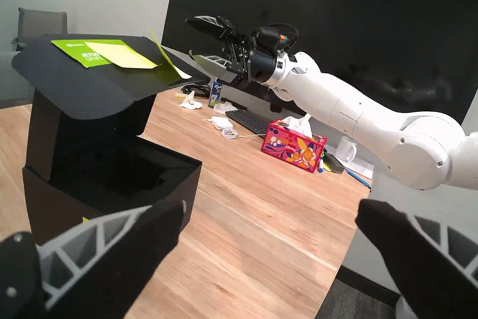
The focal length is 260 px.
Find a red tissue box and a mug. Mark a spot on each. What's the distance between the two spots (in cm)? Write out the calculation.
Red tissue box: pixel (292, 146), depth ≈ 101.1 cm
Mug: pixel (347, 148), depth ≈ 120.3 cm
Difference across the image ≈ 26.8 cm
Depth difference = 120.3 − 101.1 = 19.2 cm
Total distance = √(difference across the image² + depth difference²) = √(26.8² + 19.2²) = 33.0 cm
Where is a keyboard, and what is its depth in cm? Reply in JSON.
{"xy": [248, 122], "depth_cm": 131.0}
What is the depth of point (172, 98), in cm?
135.0
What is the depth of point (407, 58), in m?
1.04
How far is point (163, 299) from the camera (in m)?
0.39
